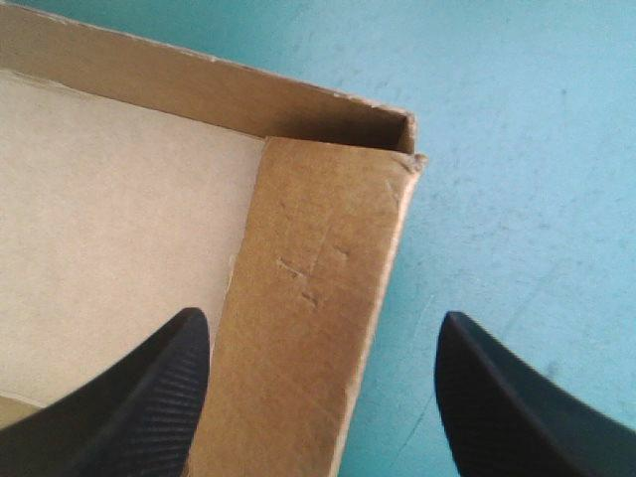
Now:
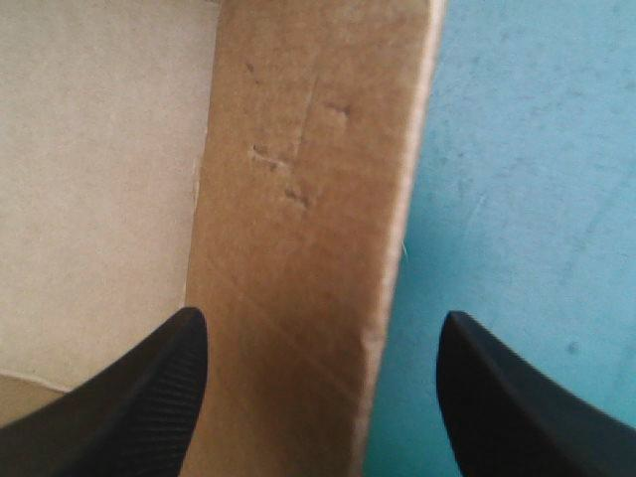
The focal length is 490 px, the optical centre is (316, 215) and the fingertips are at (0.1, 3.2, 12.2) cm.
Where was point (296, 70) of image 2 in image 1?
[316, 218]
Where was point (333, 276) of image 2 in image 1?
[330, 351]
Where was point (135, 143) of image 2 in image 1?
[175, 233]
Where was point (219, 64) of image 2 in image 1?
[257, 193]
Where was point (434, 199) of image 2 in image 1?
[398, 294]
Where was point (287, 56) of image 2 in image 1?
[310, 207]
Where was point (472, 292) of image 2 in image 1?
[421, 366]
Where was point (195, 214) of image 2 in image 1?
[227, 294]
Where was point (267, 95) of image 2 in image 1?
[294, 228]
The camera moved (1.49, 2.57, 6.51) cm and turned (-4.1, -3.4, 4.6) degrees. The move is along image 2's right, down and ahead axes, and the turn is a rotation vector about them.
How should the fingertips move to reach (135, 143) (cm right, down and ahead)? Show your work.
In image 1: (175, 233)
Lens distortion: small
With the camera's turn undone = (175, 233) rotated by (4.1, 3.4, -4.6) degrees = (207, 208)
Parallax in x = 207 - 135 = 72 px
Pixels from centre = 207 - 316 = -109 px
Depth = (focal length * move right - pixels from centre * move ahead) / parallax = (490 * 1.49 - (-109) * 6.51) / 72 = (730.1 - (-709.59)) / 72 = 1439.69 / 72 = 20.0 cm
Right of the camera = (x - centre x) * depth / focal length = (135 - 316) * 20.0 / 490 = -7.4 cm
Down from the camera = (y - centre y) * depth / focal length = (143 - 215) * 20.0 / 490 = -2.9 cm
Offset = (right, down, depth) - fingertips = (-7.4, -2.9, 20.0) - (0.1, 3.2, 12.2) = (-7.5, -6.1, 7.8) cm
If I closed now, would that point be between the fingertips? no
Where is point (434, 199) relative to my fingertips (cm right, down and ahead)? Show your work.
In image 1: (398, 294)
Lens distortion: small
With the camera's turn undone = (398, 294) rotated by (4.1, 3.4, -4.6) degrees = (432, 251)
Parallax in y = 251 - 199 = 52 px
Pixels from centre = 251 - 215 = 36 px
Depth = (focal length * move down - pixels from centre * move ahead) / parallax = (490 * 2.57 - 36 * 6.51) / 52 = (1259.3 - 234.36) / 52 = 1024.94 / 52 = 19.7 cm
Right of the camera = (x - centre x) * depth / focal length = (434 - 316) * 19.7 / 490 = 4.7 cm
Down from the camera = (y - centre y) * depth / focal length = (199 - 215) * 19.7 / 490 = -0.6 cm
Offset = (right, down, depth) - fingertips = (4.7, -0.6, 19.7) - (0.1, 3.2, 12.2) = (4.6, -3.8, 7.5) cm
If I closed now, would that point be between the fingertips? no
